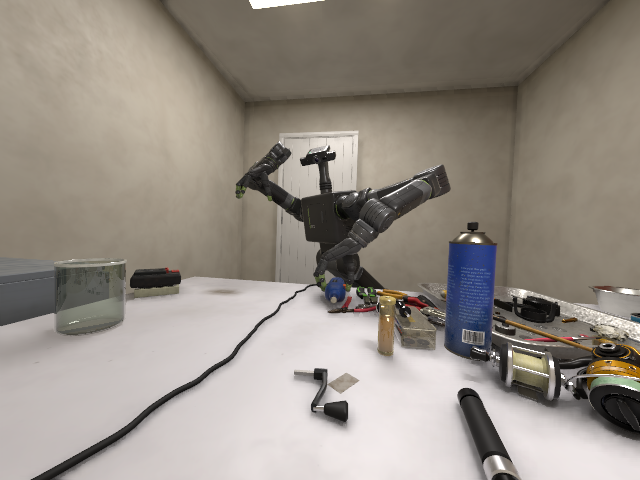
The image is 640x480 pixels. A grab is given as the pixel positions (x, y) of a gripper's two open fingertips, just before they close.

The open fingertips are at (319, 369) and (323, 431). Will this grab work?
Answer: Yes

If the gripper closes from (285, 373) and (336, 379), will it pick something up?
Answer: Yes

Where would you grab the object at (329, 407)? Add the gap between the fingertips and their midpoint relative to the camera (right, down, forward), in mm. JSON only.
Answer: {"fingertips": [[295, 401], [341, 388]], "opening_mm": 52, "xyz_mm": [0, 160, 236]}

